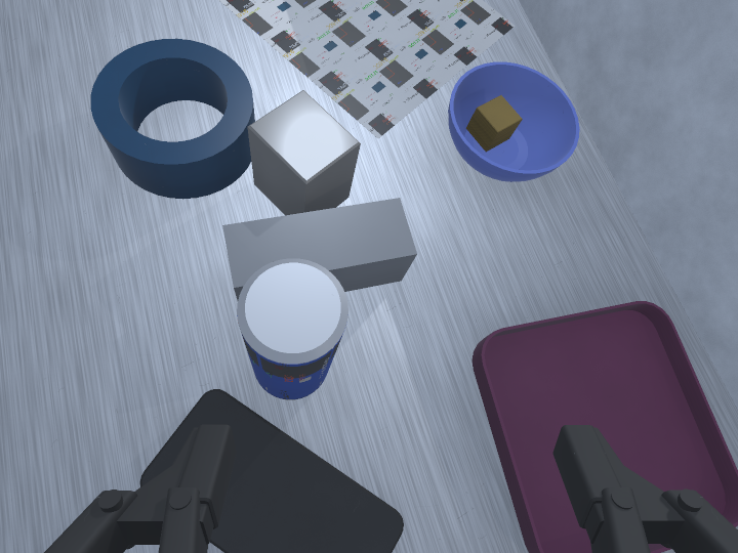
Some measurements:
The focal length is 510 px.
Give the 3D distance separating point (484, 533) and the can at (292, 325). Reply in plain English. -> Roughly 216 mm.
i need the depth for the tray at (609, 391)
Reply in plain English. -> About 389 mm.
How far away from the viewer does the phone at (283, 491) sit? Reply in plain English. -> It's roughly 326 mm from the lens.
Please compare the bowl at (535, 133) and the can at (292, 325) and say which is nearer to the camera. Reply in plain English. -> The can is closer.
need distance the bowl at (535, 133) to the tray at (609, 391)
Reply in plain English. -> The distance is about 230 mm.
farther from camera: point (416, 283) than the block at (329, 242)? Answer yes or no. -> yes
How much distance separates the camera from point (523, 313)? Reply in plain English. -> Close to 405 mm.
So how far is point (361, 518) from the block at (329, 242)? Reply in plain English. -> 181 mm
